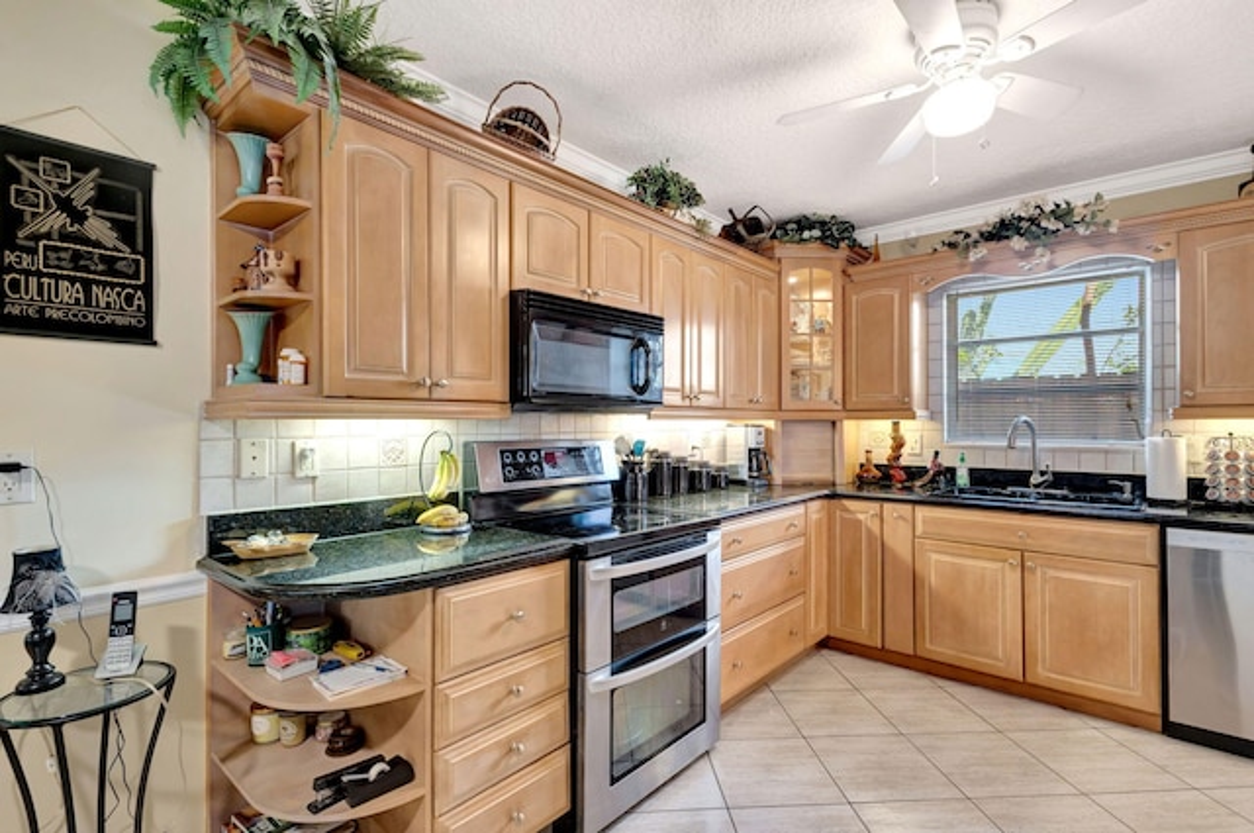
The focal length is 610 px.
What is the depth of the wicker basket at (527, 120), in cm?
224.2
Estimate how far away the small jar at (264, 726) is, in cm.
180.4
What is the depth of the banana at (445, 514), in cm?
207.8
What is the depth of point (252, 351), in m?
1.811
